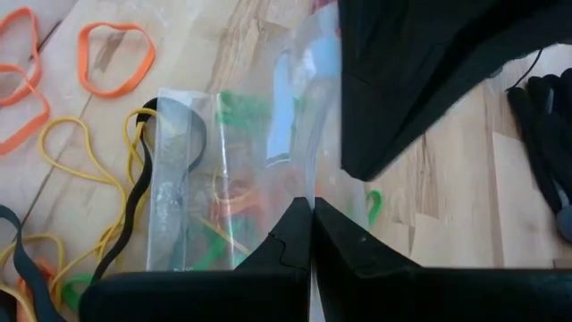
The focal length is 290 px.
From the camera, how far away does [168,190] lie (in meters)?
0.20

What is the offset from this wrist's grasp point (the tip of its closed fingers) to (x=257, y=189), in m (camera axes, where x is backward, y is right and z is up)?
(-0.096, -0.029, -0.002)

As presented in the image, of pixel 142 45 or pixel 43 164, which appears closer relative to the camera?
pixel 43 164

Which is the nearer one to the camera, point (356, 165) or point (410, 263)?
point (410, 263)

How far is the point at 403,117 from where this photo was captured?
0.305ft

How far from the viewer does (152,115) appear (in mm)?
206

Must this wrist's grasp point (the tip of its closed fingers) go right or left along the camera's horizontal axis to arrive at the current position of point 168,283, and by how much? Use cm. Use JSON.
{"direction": "left", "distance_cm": 2.4}

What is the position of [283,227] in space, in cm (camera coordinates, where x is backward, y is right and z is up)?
(-7.8, 0.0, -1.8)

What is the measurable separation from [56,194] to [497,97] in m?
0.41

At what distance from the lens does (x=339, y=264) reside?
0.07 meters

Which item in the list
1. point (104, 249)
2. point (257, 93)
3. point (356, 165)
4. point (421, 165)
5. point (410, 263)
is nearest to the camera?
point (410, 263)

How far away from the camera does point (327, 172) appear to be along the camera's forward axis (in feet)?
0.74

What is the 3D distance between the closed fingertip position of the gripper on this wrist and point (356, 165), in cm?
2.3

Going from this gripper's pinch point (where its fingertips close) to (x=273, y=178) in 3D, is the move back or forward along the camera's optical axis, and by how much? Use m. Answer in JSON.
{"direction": "forward", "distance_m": 0.097}

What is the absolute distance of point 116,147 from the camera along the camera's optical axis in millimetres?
198

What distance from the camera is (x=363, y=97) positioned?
0.09 m

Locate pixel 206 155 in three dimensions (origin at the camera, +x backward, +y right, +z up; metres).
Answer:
(-0.208, -0.055, 0.004)

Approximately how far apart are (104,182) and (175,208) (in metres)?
0.05

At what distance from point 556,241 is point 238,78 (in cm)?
32.6

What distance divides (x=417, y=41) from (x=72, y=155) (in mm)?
211

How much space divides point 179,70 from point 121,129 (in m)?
0.07

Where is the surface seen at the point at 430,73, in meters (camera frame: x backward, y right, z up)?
(-0.085, 0.043, 0.026)

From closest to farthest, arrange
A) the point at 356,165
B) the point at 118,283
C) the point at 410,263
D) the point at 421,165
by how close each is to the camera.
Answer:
the point at 118,283 → the point at 410,263 → the point at 356,165 → the point at 421,165

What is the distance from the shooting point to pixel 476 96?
30.9 cm

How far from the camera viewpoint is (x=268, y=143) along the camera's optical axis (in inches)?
8.41

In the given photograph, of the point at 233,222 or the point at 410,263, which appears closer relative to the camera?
the point at 410,263

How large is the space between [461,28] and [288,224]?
0.234 feet
